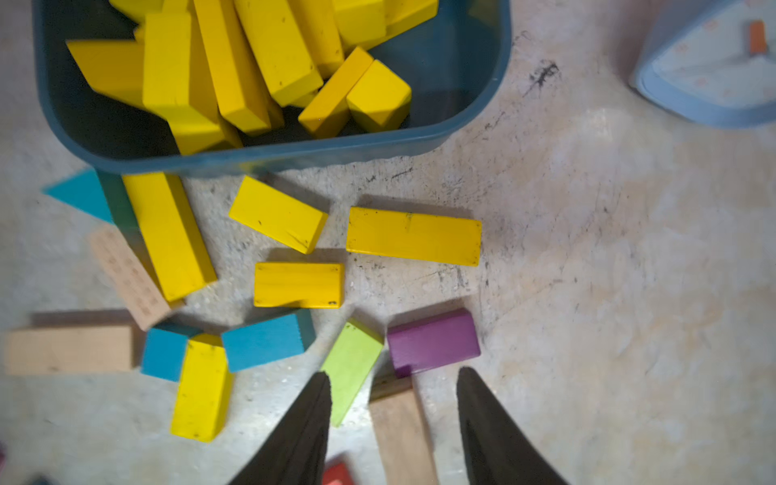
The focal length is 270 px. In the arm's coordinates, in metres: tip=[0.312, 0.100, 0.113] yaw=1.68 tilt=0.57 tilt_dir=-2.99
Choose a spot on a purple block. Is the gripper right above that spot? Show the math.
Purple block: pixel (432, 342)
Where the gripper would land: (395, 333)
Error right in the picture ~ 0.025 m
Error up in the picture ~ -0.006 m
Picture right, in the arm's axes = (cos(yaw), sin(yaw)) = (cos(1.68), sin(1.68)) = (-0.109, 0.994)
Picture up, in the arm's axes = (-sin(yaw), cos(yaw)) = (-0.994, -0.109)
Move = error right * picture right + error up * picture up = 0.025 * (-0.109, 0.994) + (-0.006) * (-0.994, -0.109) = (0.003, 0.026) m
New position = tip + move = (0.312, 0.100) + (0.003, 0.026) = (0.315, 0.126) m
Length of the move = sqrt(0.003**2 + 0.026**2) = 0.026 m
Lined up (within 0.02 m)? 0.026 >= 0.02, so no
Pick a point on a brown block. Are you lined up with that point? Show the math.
Brown block: pixel (394, 403)
Where the gripper would land: (395, 333)
Error right in the picture ~ 0.000 m
Error up in the picture ~ -0.036 m
Picture right, in the arm's axes = (cos(yaw), sin(yaw)) = (cos(1.68), sin(1.68)) = (-0.109, 0.994)
Picture up, in the arm's axes = (-sin(yaw), cos(yaw)) = (-0.994, -0.109)
Move = error right * picture right + error up * picture up = 0.000 * (-0.109, 0.994) + (-0.036) * (-0.994, -0.109) = (0.036, 0.004) m
New position = tip + move = (0.312, 0.100) + (0.036, 0.004) = (0.348, 0.104) m
Length of the move = sqrt(0.036**2 + 0.004**2) = 0.036 m
Lined up (within 0.02 m)? 0.036 >= 0.02, so no
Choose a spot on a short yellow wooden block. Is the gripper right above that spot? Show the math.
Short yellow wooden block: pixel (384, 233)
Where the gripper would land: (395, 333)
Error right in the picture ~ -0.008 m
Error up in the picture ~ 0.062 m
Picture right, in the arm's axes = (cos(yaw), sin(yaw)) = (cos(1.68), sin(1.68)) = (-0.109, 0.994)
Picture up, in the arm's axes = (-sin(yaw), cos(yaw)) = (-0.994, -0.109)
Move = error right * picture right + error up * picture up = -0.008 * (-0.109, 0.994) + 0.062 * (-0.994, -0.109) = (-0.061, -0.015) m
New position = tip + move = (0.312, 0.100) + (-0.061, -0.015) = (0.251, 0.085) m
Length of the move = sqrt((-0.061)**2 + (-0.015)**2) = 0.063 m
Lined up (within 0.02 m)? 0.063 >= 0.02, so no
